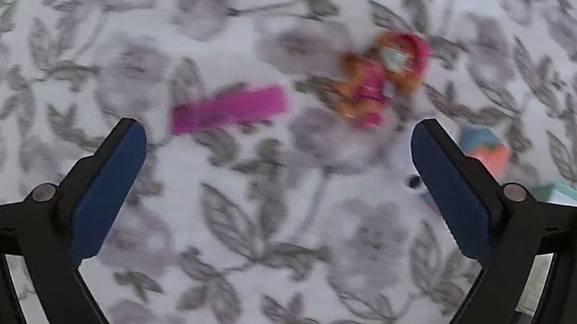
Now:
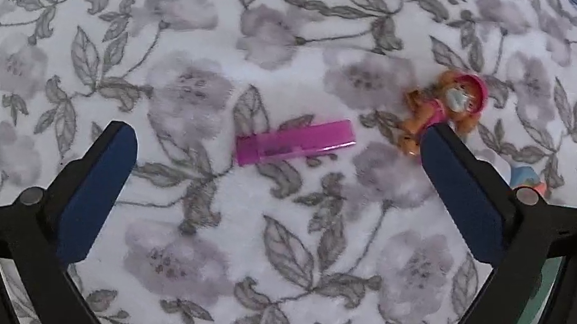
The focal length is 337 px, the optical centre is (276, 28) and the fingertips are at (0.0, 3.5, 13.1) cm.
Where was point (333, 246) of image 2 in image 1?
[273, 214]
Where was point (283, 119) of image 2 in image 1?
[217, 88]
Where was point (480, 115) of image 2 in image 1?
[424, 75]
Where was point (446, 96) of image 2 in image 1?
[381, 55]
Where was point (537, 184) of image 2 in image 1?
[497, 147]
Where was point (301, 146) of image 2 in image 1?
[234, 113]
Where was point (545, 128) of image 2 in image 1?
[505, 88]
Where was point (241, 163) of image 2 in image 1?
[178, 133]
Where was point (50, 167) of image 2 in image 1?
[13, 150]
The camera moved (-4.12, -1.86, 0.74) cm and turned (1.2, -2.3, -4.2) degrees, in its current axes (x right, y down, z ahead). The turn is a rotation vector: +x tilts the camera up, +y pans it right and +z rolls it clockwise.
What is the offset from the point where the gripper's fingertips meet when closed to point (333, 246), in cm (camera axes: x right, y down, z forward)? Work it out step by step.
Same point in image 1: (273, 214)
Lens distortion: too large to triangulate
Estimated depth ≈ 19.0 cm
Right of the camera ≈ 3.8 cm
Down from the camera ≈ 14.6 cm
Offset = (right, down, depth) - fingertips = (3.8, 14.6, 19.0) - (0.0, 3.5, 13.1) = (3.8, 11.1, 5.9) cm
Between the fingers? no
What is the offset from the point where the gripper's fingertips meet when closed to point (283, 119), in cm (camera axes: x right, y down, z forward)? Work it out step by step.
Same point in image 1: (217, 88)
Lens distortion: small
With the camera's turn undone = (217, 88) rotated by (-1.2, 2.3, 4.2) degrees = (226, 91)
Parallax in x = 226 - 283 = -57 px
Pixels from centre = 226 - 276 = -50 px
Depth = (focal length * move right - pixels from centre * move ahead) / parallax = (337 * (-4.12) - (-50) * 0.74) / (-57) = (-1388.44 - (-37)) / (-57) = -1351.44 / (-57) = 23.7 cm
Right of the camera ≈ 0.5 cm
Down from the camera ≈ 6.6 cm
Offset = (right, down, depth) - fingertips = (0.5, 6.6, 23.7) - (0.0, 3.5, 13.1) = (0.5, 3.1, 10.6) cm
Between the fingers? no
